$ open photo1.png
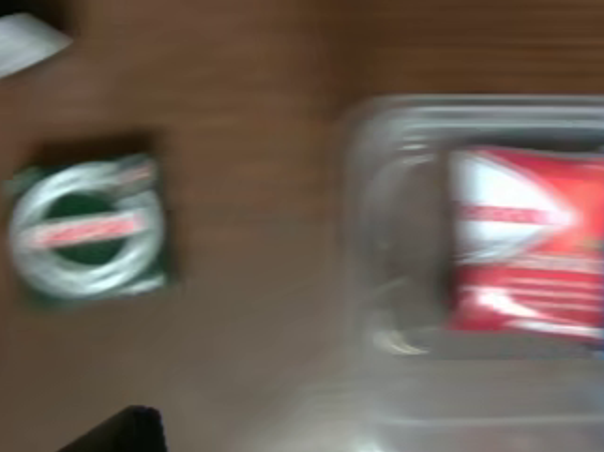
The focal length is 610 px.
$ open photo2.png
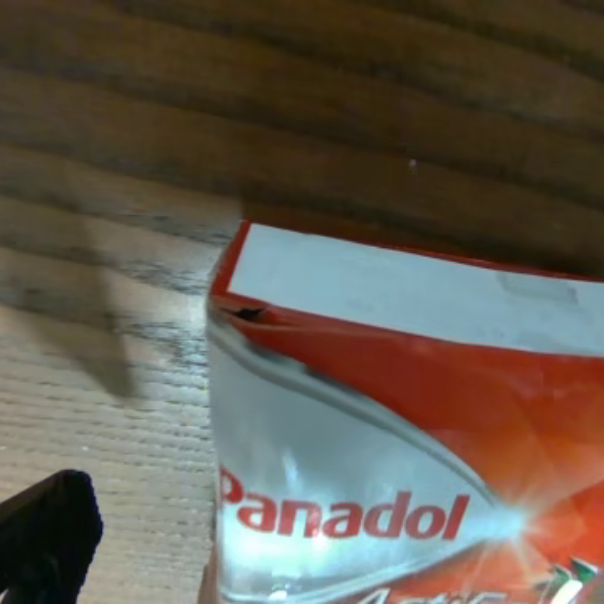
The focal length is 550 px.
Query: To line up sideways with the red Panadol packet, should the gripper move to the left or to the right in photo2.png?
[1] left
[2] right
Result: 2
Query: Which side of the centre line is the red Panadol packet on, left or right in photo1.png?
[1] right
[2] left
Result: 1
